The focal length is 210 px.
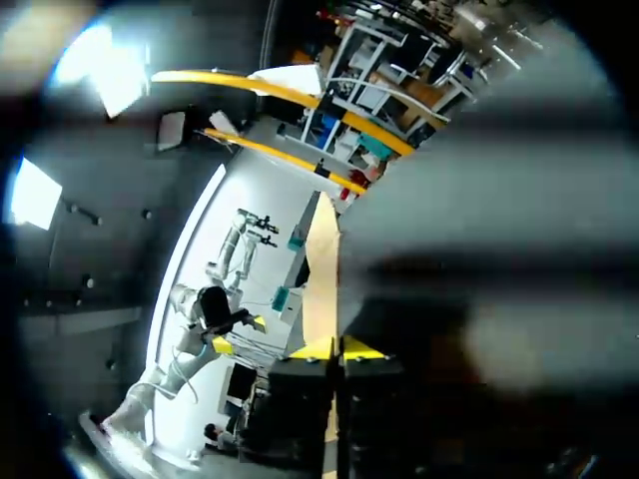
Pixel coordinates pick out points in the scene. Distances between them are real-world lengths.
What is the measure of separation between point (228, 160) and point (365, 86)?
279.6 centimetres

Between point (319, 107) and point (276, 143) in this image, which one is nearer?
point (319, 107)

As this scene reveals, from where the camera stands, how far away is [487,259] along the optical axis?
5.47 inches

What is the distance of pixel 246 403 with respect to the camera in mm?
1427

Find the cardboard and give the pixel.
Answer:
(321, 270)

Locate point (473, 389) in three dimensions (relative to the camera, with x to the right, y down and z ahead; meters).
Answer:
(0.097, 0.092, 0.098)

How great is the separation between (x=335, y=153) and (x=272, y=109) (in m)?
1.494

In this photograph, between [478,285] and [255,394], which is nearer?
[478,285]

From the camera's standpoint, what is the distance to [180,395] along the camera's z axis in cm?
227.1

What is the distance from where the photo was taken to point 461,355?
125 millimetres

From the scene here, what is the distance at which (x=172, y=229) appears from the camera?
284.2cm

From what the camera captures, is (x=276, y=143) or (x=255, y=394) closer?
(x=255, y=394)

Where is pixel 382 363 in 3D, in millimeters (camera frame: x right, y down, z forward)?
(21, 46, 80)

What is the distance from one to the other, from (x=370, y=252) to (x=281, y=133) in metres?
3.624

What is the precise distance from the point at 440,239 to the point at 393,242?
0.109 m

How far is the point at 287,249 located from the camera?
3.193 meters

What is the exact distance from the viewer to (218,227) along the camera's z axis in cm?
299.5

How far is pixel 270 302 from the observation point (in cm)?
297.2
